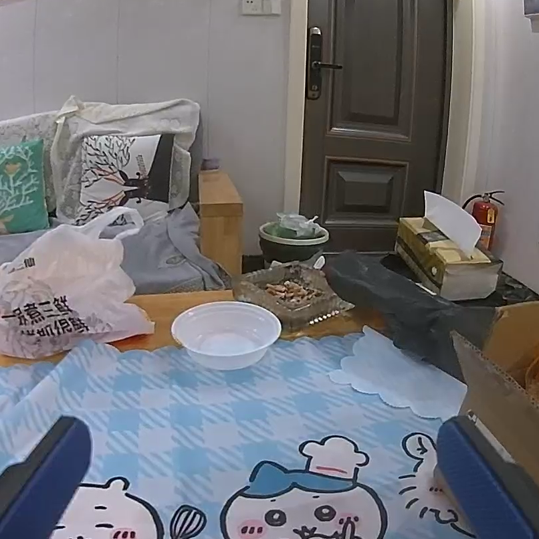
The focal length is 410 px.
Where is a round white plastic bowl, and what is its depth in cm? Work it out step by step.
Location: (227, 334)
Edge pixels: (172, 335), (279, 335)
Size in pixels = 279 − 172 = 107 px
Real size ≈ 14.0 cm
Distance = focal length × real size ÷ size in pixels = 410 × 14.0 ÷ 107 = 53.6 cm
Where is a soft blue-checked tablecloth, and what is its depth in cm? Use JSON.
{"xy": [199, 414], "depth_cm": 42.9}
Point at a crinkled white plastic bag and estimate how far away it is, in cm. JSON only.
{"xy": [65, 295], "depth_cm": 45.0}
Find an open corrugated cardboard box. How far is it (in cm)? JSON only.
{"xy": [487, 382], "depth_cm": 23.6}
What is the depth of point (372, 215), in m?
2.219
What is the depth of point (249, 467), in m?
0.365
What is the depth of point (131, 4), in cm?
135.5
